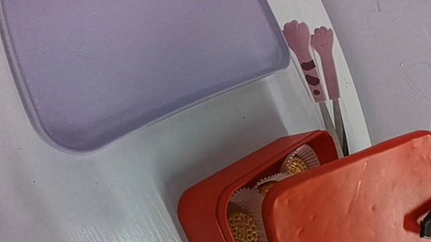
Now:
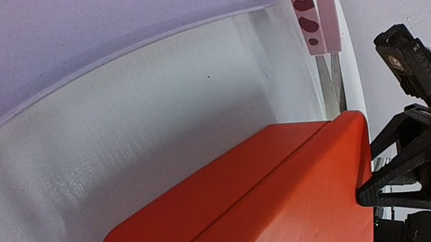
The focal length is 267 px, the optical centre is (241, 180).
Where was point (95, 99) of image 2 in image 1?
[182, 125]
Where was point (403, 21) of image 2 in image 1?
[398, 66]
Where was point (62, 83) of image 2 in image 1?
[167, 114]
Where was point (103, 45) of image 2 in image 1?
[186, 96]
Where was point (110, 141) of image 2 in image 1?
[189, 149]
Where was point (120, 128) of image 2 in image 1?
[195, 142]
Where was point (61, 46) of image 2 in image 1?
[165, 94]
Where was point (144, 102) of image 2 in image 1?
[207, 130]
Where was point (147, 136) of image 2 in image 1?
[209, 149]
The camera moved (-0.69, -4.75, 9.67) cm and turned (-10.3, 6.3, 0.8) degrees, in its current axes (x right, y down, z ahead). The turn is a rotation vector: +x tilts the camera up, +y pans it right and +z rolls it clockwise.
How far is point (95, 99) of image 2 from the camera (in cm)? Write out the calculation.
Same point in image 1: (182, 125)
Lens distortion: too large to triangulate
Depth ≈ 10.9 cm
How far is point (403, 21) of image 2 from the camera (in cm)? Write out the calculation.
Same point in image 1: (398, 66)
Lens distortion: too large to triangulate
Depth ≈ 34.9 cm
